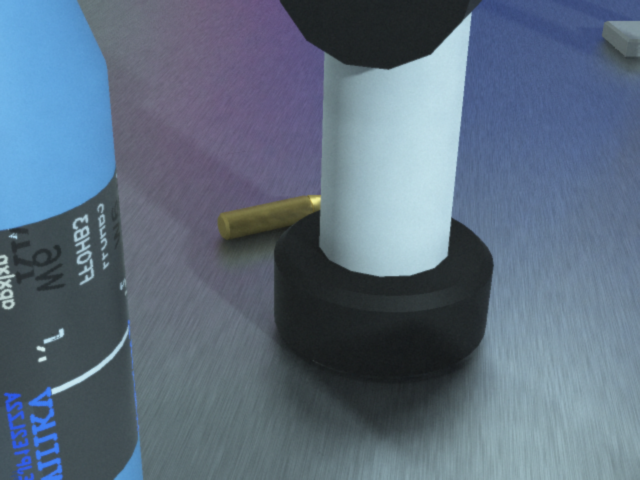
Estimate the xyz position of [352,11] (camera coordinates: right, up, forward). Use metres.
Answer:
(0.010, 0.069, 0.277)

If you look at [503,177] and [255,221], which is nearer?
[255,221]

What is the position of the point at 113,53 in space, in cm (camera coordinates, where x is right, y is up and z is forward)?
(-15.3, 13.8, 68.0)

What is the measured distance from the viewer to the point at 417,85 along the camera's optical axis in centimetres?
29.5

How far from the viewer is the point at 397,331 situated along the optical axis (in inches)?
12.48

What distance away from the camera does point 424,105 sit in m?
0.30

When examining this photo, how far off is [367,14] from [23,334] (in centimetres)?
14.3

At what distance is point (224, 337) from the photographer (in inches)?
13.87

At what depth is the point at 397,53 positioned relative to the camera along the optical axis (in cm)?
27.7

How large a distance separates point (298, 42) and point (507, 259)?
0.36m

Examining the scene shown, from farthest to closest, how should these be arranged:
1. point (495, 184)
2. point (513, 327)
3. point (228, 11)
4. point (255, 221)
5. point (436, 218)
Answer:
point (228, 11), point (495, 184), point (255, 221), point (513, 327), point (436, 218)

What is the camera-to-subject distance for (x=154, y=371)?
0.33 m

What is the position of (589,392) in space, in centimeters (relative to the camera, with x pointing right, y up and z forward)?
(9.6, -5.4, 32.7)

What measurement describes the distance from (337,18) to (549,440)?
153 millimetres

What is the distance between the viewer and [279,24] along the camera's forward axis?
2.507 ft

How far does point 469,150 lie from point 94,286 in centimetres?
35.9

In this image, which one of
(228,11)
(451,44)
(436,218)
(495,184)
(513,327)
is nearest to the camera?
(451,44)

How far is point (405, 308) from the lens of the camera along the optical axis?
31.4 centimetres

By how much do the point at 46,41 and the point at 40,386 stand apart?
7.3cm

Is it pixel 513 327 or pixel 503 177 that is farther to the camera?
pixel 503 177

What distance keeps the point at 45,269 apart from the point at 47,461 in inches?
1.90

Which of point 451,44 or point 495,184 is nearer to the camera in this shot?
point 451,44

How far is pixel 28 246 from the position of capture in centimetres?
18.3
